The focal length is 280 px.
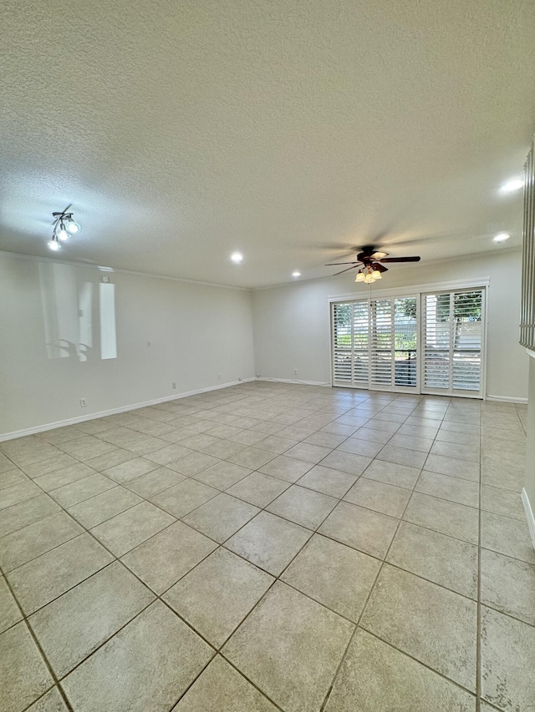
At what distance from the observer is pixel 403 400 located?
5.20 metres

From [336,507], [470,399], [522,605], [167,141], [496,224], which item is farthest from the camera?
[470,399]

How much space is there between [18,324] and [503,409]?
287 inches

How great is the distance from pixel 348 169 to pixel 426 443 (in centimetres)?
292

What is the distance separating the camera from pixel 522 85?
144 centimetres

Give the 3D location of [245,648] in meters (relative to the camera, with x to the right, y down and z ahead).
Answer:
(-0.09, 1.24, 1.21)

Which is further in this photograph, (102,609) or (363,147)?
(363,147)

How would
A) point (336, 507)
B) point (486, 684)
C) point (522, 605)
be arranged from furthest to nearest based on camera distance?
point (336, 507)
point (522, 605)
point (486, 684)

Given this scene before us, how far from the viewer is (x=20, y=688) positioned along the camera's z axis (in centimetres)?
110

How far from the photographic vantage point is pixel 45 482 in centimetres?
272

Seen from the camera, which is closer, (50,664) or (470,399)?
(50,664)

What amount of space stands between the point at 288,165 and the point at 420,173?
3.46 feet

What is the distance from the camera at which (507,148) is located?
195 cm

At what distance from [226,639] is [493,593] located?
1.32 meters

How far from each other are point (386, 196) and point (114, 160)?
2.24 m

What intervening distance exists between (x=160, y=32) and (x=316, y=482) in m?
2.91

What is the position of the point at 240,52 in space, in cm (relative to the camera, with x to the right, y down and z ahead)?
(-12, -132, 123)

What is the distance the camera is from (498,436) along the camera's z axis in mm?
3385

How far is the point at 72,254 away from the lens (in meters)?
4.11

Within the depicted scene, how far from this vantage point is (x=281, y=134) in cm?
175

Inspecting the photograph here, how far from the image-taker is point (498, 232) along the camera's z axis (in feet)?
12.3

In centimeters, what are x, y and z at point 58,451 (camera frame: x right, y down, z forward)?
(-252, 116, 343)

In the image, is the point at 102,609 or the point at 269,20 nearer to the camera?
the point at 269,20
